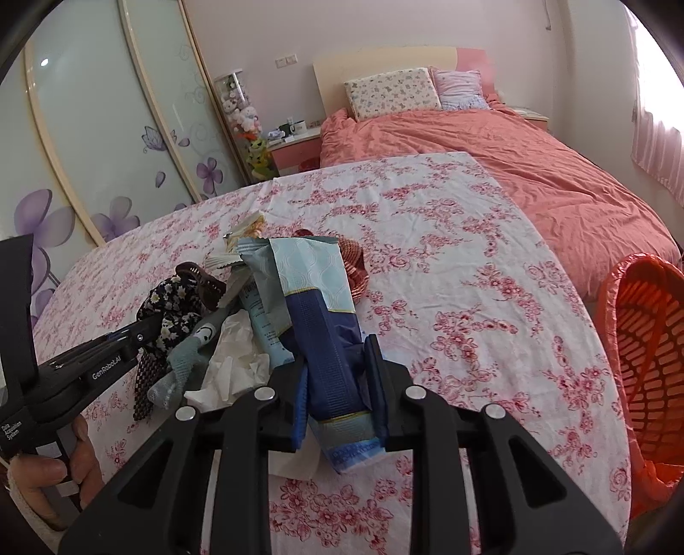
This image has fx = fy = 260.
[request] Is the spot at pixel 193,109 or the spot at pixel 494,200 the nearer one? Answer in a sentence.
[reply] The spot at pixel 193,109 and the spot at pixel 494,200 differ in depth, and the closer of them is the spot at pixel 494,200.
[request] Is the spot at pixel 231,371 or the spot at pixel 429,97 the nearer one? Answer in a sentence.
[reply] The spot at pixel 231,371 and the spot at pixel 429,97 differ in depth, and the closer of them is the spot at pixel 231,371.
[request] Is the spot at pixel 411,264 or the spot at pixel 247,109 the nearer one? Answer in a sentence.
[reply] The spot at pixel 411,264 and the spot at pixel 247,109 differ in depth, and the closer of them is the spot at pixel 411,264.
[request] What's the distance from my viewpoint to the spot at pixel 157,421? Answer in a sentence.
[reply] Along the camera's viewing axis, the spot at pixel 157,421 is 15.1 centimeters out.
[request] Estimate the true distance between the spot at pixel 231,371 and the spot at pixel 494,200. Answer in a sentence.
[reply] Taking depth into account, the spot at pixel 231,371 and the spot at pixel 494,200 are 29.8 centimeters apart.
[request] What's the straight distance from the spot at pixel 193,109 over to the spot at pixel 157,421? Answer in a sentence.
[reply] The straight-line distance between the spot at pixel 193,109 and the spot at pixel 157,421 is 209.6 centimeters.
